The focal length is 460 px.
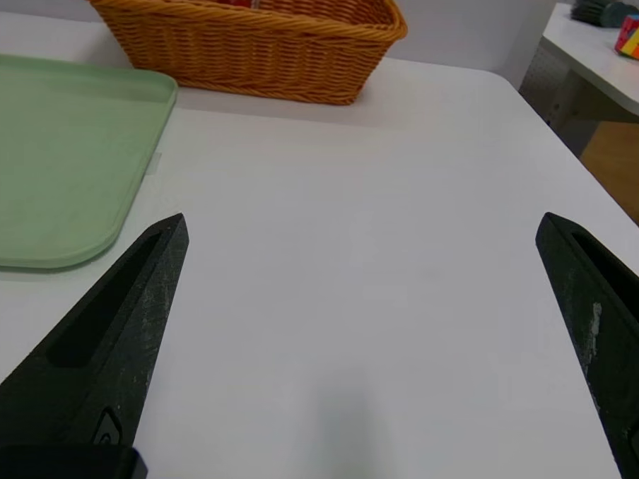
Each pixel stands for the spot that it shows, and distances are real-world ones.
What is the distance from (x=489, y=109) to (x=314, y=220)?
31.0cm

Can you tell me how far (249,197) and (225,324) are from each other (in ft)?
0.382

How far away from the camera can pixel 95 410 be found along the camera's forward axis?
0.226 feet

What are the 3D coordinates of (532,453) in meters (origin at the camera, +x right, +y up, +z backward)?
(0.101, -0.101, -0.213)

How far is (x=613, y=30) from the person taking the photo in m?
0.911

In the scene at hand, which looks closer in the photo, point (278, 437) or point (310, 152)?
point (278, 437)

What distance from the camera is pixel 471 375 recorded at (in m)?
0.243

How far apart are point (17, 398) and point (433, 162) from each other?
387 mm

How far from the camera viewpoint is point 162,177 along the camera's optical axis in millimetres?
339

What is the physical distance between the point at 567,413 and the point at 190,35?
402mm

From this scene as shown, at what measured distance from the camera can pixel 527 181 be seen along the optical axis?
0.408 metres

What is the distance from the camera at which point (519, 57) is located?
2.058 feet

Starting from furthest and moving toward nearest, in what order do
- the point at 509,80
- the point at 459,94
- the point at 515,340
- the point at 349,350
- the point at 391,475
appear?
the point at 509,80 > the point at 459,94 > the point at 515,340 > the point at 349,350 > the point at 391,475

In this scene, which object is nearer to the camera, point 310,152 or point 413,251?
point 413,251

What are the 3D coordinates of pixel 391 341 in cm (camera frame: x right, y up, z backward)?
(4.0, -5.7, -25.3)

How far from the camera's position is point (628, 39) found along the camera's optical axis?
2.499ft

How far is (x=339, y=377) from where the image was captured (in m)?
0.231

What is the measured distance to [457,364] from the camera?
0.247 meters

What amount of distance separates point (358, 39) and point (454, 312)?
0.259 meters

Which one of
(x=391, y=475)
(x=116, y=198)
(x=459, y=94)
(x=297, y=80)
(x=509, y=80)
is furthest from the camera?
(x=509, y=80)

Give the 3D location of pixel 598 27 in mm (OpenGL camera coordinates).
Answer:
(562, 428, -921)

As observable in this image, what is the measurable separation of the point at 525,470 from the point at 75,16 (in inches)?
25.53

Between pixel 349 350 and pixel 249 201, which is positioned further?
pixel 249 201
